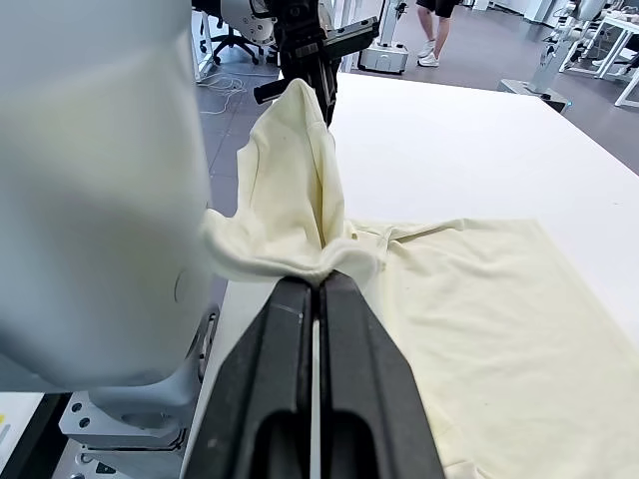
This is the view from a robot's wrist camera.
Q1. What's the range from the camera to the fabric at x=289, y=201? A rough figure will do.
A1. Close to 0.14 m.

